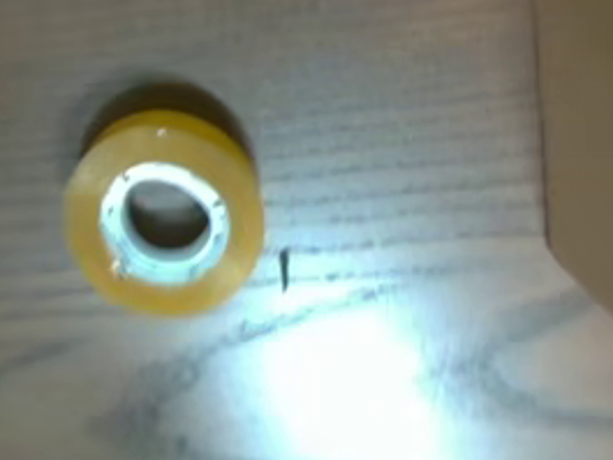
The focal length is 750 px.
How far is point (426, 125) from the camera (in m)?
0.219
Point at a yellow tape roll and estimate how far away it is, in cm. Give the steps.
Location: (158, 146)
Opposite edges: (164, 112), (164, 313)
Apparent span = 313 − 112 = 201 px
Physical span ≈ 5.8 cm
Depth = focal length × physical span / apparent span = 750 × 5.8 / 201 = 21.6 cm
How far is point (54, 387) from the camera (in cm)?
23.7
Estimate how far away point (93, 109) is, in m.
0.212
